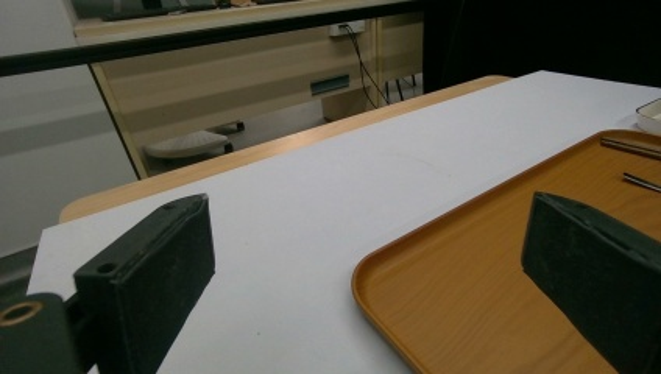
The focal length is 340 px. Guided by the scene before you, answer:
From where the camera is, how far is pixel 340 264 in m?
0.249

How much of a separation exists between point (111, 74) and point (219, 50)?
369 millimetres

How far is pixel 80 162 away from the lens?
3.760 ft

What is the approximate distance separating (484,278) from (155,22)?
1276 millimetres

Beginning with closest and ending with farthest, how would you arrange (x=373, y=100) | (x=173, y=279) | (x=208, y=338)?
(x=173, y=279) < (x=208, y=338) < (x=373, y=100)

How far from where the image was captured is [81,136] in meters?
1.119

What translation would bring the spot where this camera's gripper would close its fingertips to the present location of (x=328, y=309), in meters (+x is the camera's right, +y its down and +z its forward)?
(-0.012, 0.070, 0.102)

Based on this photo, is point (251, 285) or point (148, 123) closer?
point (251, 285)

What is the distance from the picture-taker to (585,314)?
0.243 feet

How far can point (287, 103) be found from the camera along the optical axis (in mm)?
1514

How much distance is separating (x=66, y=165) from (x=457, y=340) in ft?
4.445

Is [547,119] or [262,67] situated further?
[262,67]

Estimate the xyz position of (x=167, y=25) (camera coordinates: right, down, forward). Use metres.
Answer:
(-0.547, -0.539, 1.122)

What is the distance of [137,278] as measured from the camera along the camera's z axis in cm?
6.2

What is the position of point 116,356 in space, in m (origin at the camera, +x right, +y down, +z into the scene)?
(-0.039, 0.030, 0.060)

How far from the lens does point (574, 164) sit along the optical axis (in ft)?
1.098

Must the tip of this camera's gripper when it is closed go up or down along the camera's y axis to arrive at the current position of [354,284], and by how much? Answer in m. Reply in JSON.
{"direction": "down", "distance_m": 0.054}

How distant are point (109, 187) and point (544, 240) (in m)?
1.431

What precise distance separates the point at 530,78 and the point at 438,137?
32.2 cm

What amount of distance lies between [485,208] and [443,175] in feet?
0.223

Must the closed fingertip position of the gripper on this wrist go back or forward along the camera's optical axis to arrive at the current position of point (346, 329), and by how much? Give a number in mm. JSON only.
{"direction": "forward", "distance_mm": 88}

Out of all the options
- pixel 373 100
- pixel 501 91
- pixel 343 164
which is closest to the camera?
pixel 343 164

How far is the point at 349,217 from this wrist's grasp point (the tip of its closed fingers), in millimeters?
185

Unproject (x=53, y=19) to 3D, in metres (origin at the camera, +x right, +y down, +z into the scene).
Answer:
(-0.823, -0.497, 0.997)

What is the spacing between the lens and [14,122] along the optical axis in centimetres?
101.9

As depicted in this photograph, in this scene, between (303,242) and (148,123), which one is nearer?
(303,242)

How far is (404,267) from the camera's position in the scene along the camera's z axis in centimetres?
23.7
